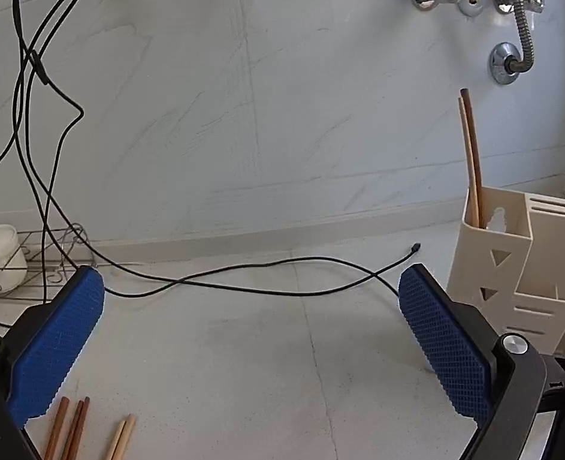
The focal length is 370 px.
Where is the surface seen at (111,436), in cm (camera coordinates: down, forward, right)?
(20.9, 28.9, -15.7)

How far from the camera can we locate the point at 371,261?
0.507 m

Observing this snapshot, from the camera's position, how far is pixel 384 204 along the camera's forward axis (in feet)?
1.801

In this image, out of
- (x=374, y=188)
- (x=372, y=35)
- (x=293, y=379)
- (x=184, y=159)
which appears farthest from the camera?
(x=374, y=188)

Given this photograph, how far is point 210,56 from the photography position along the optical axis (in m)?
0.405

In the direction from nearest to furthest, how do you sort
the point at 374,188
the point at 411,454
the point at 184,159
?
1. the point at 411,454
2. the point at 184,159
3. the point at 374,188

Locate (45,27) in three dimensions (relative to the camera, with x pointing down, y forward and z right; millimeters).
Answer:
(-250, 346, -305)

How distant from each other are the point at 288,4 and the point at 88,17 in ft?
0.834

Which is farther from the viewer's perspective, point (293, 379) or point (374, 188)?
point (374, 188)

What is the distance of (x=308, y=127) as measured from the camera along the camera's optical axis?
0.470 meters

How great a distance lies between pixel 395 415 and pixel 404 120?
0.376 metres

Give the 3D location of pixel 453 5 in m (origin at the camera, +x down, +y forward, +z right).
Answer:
(-0.297, 0.400, 0.248)

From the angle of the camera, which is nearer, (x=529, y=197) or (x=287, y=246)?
(x=529, y=197)

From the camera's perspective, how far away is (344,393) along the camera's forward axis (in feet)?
1.098

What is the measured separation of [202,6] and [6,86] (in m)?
0.304

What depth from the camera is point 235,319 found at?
1.433 ft

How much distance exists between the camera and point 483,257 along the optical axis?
0.827 feet

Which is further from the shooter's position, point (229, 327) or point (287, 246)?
point (287, 246)

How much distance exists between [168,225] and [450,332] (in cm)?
48.3

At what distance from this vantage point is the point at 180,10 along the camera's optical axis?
1.211 feet

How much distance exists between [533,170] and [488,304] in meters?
0.449

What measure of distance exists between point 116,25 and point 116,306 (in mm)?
368

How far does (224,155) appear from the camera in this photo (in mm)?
476
